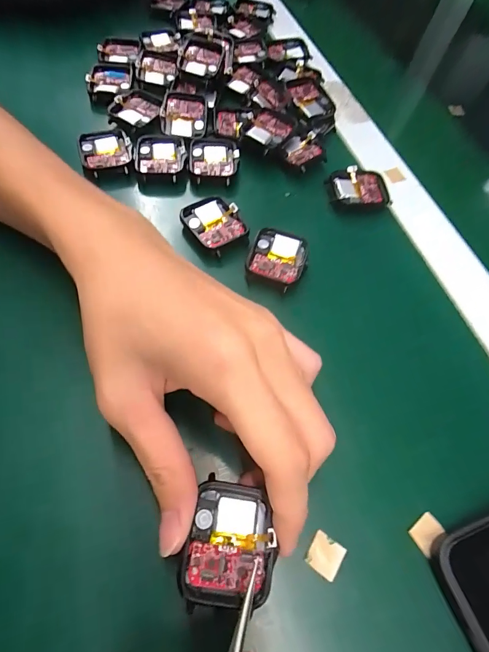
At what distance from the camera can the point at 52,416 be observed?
0.18 metres

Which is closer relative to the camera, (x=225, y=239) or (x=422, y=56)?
(x=225, y=239)

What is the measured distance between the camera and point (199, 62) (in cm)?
31.4

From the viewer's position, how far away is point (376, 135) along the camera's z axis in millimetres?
319

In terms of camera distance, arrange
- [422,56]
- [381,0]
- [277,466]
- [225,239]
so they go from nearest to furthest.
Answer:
1. [277,466]
2. [225,239]
3. [422,56]
4. [381,0]

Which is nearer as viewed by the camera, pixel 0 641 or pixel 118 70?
pixel 0 641

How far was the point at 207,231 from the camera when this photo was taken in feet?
0.79

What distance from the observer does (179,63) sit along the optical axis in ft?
1.00

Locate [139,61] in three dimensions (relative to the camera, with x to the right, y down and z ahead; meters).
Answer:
(-0.095, -0.239, 0.321)

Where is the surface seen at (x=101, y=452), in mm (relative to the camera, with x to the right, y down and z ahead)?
(-73, 64, 181)

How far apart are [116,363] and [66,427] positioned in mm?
64

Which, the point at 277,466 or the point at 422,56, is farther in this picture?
the point at 422,56

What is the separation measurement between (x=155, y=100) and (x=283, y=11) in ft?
0.71

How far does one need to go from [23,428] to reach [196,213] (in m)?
0.17

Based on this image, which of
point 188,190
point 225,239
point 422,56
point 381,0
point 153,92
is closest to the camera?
point 225,239

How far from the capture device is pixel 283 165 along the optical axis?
27.9 cm

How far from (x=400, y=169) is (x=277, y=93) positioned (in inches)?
5.07

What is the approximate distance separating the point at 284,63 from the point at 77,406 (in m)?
0.36

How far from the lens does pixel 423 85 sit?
2.517 feet

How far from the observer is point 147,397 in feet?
0.49

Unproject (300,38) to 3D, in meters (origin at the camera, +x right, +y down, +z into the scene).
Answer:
(0.056, -0.291, 0.359)

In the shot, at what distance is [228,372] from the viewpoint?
127 mm

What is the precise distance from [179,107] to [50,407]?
0.823 ft
